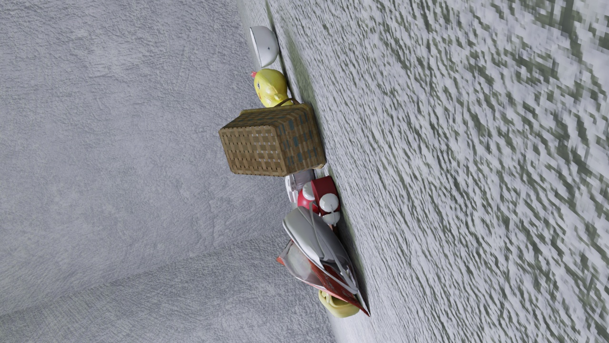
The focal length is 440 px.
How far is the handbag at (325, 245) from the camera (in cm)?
100.0
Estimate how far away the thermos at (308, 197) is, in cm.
119.5
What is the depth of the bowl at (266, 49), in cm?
121.0
